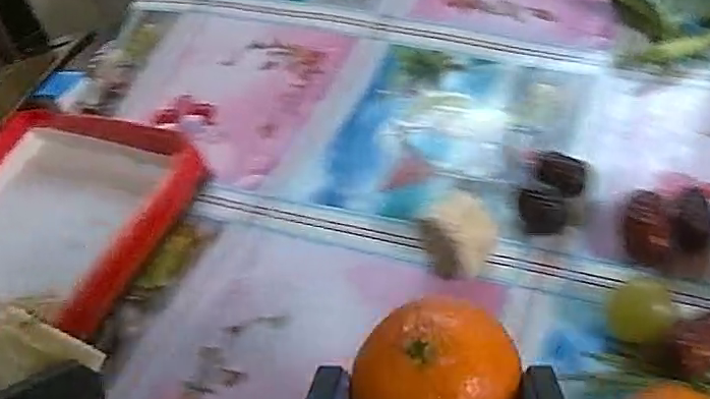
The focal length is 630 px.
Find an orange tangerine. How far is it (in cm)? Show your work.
Location: (435, 380)
Endpoints: (353, 366), (516, 397)
Apparent span = √((516 − 353)² + (397 − 366)²) = 166 px
True span ≈ 3.1 cm
Depth = focal length × true span / apparent span = 630 × 3.1 / 166 = 11.8 cm
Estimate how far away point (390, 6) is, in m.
0.380
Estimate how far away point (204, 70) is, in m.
0.385
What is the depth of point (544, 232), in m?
0.252
